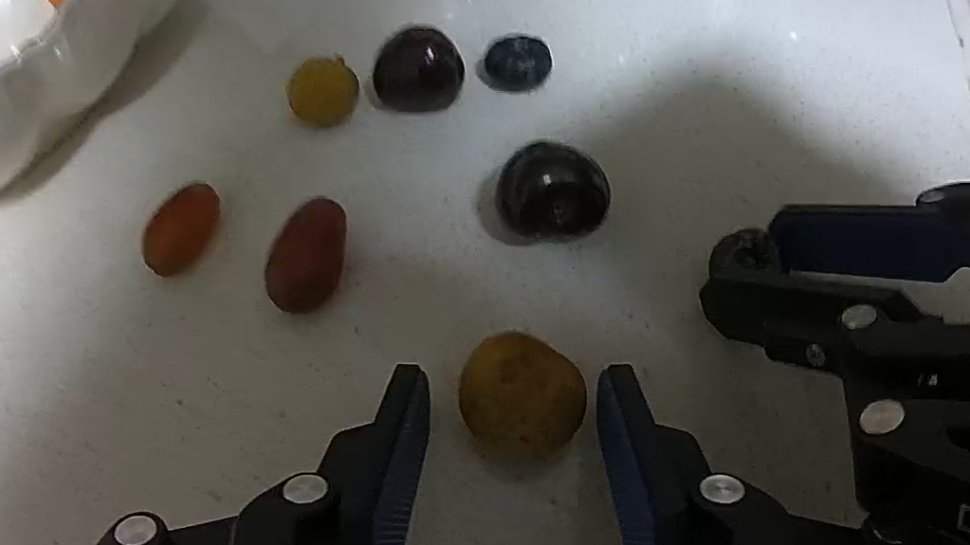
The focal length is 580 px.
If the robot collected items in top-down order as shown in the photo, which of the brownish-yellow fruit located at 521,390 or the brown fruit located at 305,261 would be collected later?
the brownish-yellow fruit
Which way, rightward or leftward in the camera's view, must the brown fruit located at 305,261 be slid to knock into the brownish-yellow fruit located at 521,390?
rightward
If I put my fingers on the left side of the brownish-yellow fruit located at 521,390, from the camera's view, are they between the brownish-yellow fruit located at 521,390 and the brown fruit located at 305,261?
yes
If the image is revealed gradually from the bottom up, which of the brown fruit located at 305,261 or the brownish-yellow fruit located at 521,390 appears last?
the brown fruit
